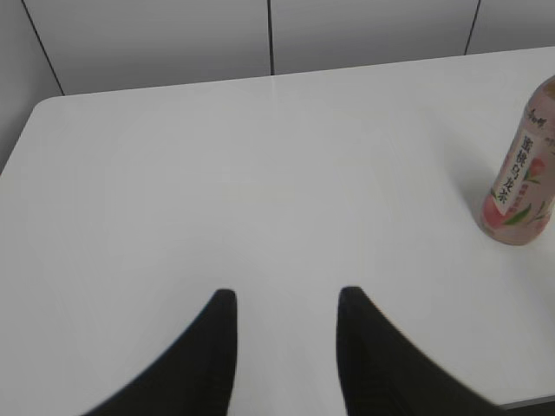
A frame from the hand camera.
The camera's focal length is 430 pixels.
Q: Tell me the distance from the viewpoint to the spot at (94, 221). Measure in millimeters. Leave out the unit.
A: 496
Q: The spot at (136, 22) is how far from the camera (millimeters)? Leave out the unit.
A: 710
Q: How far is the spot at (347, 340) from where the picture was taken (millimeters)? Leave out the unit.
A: 105
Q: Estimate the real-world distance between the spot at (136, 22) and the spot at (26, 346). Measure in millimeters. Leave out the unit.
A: 528
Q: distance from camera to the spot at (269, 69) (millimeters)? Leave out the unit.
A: 787
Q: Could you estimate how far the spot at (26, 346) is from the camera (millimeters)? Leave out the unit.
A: 389
